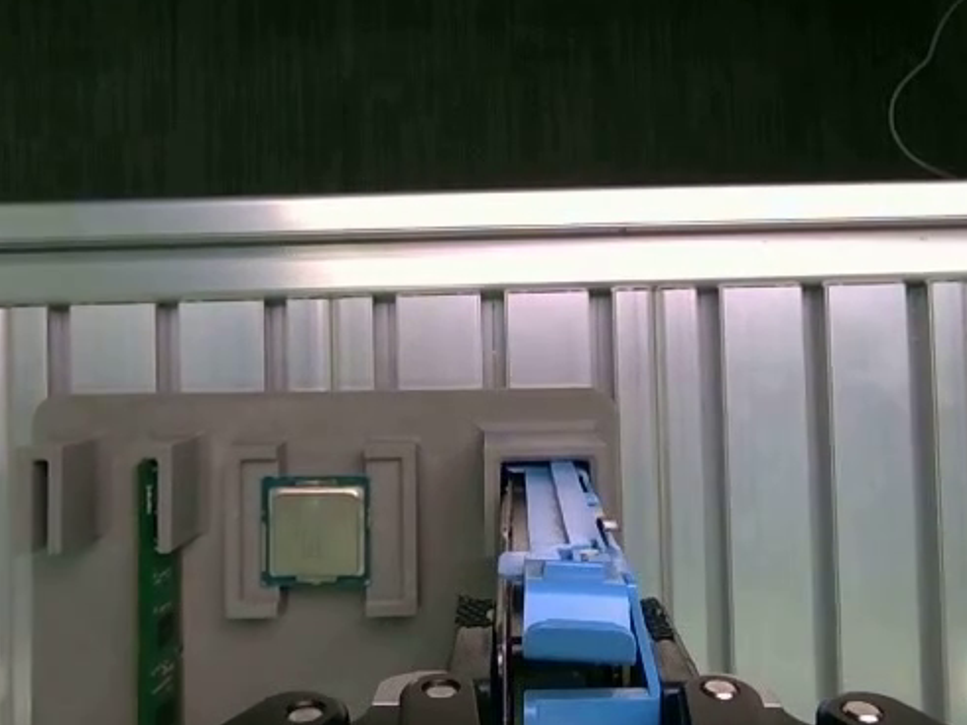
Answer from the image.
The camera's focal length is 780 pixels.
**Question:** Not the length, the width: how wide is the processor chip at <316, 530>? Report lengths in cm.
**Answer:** 3.6 centimetres

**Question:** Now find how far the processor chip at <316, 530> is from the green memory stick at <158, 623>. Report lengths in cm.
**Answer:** 6.0 centimetres

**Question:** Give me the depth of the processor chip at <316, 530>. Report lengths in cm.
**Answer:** 26.1 centimetres

